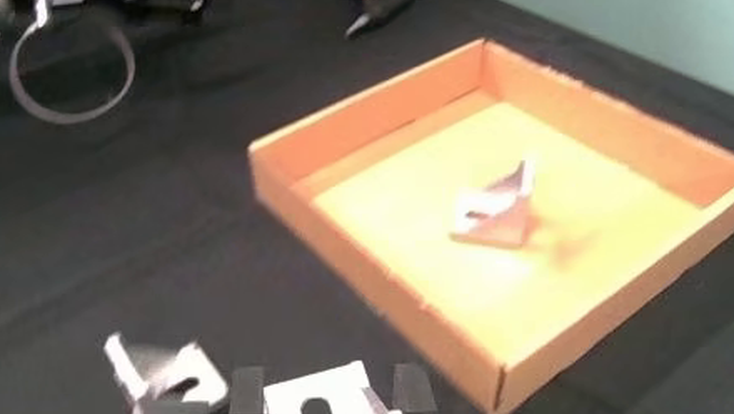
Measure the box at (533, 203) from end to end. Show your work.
Physical size ≈ 20.4 cm
Edges: (398, 75), (640, 306)
Size in the image = sqrt((640 - 398)^2 + (306 - 75)^2) = 335 px
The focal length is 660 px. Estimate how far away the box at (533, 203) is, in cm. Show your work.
Depth = focal length * physical size / size in the image = 660 * 20.4 / 335 = 40.2 cm
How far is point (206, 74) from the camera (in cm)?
54.4
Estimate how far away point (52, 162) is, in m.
0.46
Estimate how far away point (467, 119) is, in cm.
46.4
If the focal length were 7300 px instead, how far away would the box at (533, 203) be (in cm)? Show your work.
Depth = focal length * physical size / size in the image = 7300 * 20.4 / 335 = 444.5 cm
